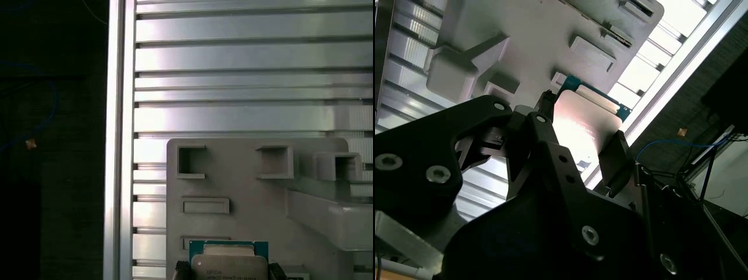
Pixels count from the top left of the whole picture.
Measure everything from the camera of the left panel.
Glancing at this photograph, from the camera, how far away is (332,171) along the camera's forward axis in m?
0.274

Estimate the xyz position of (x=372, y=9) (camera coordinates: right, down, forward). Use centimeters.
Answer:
(23.9, -16.7, 33.4)

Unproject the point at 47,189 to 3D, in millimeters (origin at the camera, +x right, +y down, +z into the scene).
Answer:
(-681, 242, 1249)

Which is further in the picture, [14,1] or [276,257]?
[14,1]

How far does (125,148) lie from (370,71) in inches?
12.87

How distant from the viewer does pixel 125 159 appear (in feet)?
1.079

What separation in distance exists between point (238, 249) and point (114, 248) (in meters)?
0.213

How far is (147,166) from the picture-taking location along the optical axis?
1.096ft

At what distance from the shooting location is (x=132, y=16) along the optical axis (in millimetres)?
362

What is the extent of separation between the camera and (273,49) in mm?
336

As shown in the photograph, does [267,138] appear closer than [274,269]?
No

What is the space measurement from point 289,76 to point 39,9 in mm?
1464

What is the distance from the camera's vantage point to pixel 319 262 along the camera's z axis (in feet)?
1.013

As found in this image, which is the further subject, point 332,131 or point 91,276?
point 91,276

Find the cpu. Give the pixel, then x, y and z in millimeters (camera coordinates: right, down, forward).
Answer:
[228, 271], at (25, 76, 146)

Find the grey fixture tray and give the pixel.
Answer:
[251,204]

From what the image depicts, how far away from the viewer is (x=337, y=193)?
31.6 centimetres

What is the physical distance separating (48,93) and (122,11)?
1097 millimetres

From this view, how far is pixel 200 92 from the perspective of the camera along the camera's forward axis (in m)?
0.338
